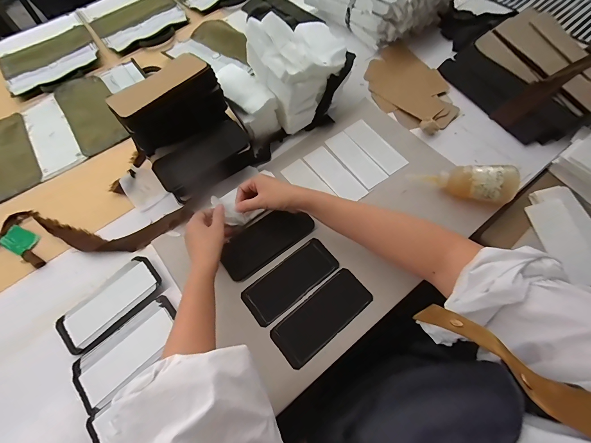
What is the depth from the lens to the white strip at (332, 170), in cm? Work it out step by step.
Edges: (311, 152), (359, 199)
True size across the line of sight ≈ 13.6 cm
Apparent size = sqrt((359 - 311)^2 + (199 - 152)^2) = 67 px
Focal length ≈ 280 px
Depth = focal length * true size / apparent size = 280 * 13.6 / 67 = 56.8 cm
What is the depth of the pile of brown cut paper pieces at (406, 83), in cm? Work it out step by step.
Edges: (372, 60), (450, 122)
True size across the line of sight ≈ 22.9 cm
Apparent size = sqrt((450 - 372)^2 + (122 - 60)^2) = 100 px
Depth = focal length * true size / apparent size = 280 * 22.9 / 100 = 64.1 cm
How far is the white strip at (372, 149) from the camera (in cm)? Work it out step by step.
Edges: (352, 124), (399, 169)
True size across the line of sight ≈ 13.6 cm
Apparent size = sqrt((399 - 352)^2 + (169 - 124)^2) = 65 px
Depth = focal length * true size / apparent size = 280 * 13.6 / 65 = 58.6 cm
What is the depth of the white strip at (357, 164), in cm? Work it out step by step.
Edges: (332, 136), (379, 183)
True size across the line of sight ≈ 13.6 cm
Apparent size = sqrt((379 - 332)^2 + (183 - 136)^2) = 66 px
Depth = focal length * true size / apparent size = 280 * 13.6 / 66 = 57.7 cm
